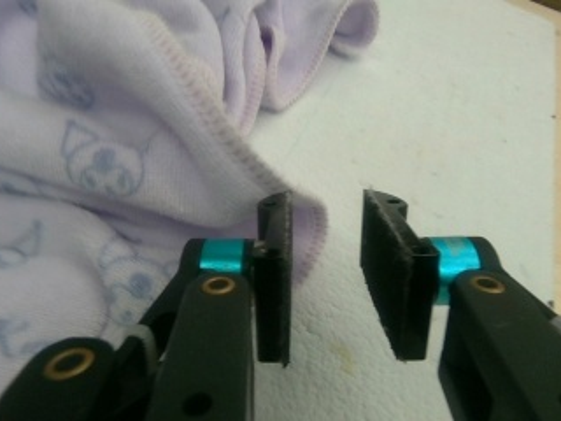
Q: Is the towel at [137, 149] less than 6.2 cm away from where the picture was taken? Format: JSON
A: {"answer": false}
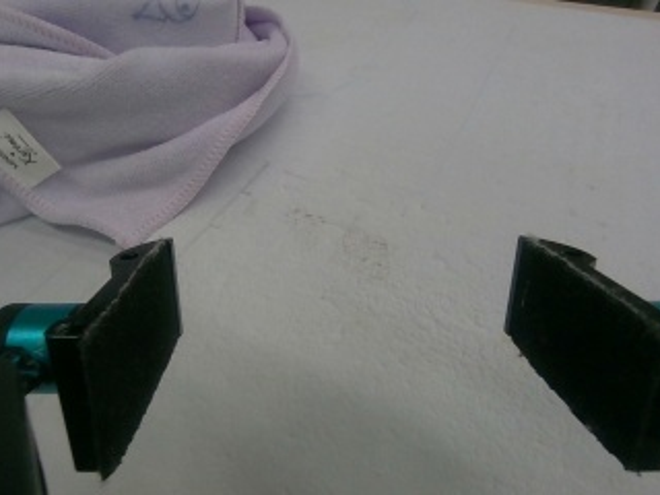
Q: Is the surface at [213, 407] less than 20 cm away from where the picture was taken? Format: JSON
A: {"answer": true}
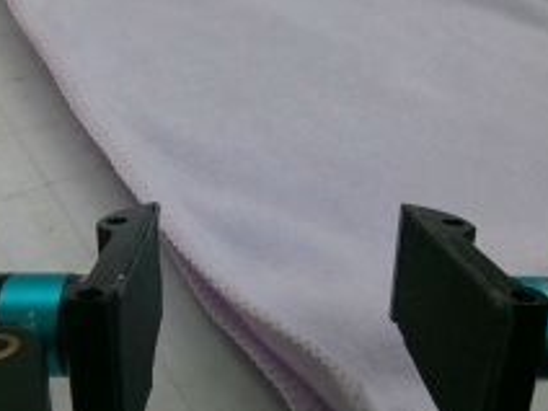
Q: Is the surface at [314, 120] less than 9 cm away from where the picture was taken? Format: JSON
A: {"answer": false}
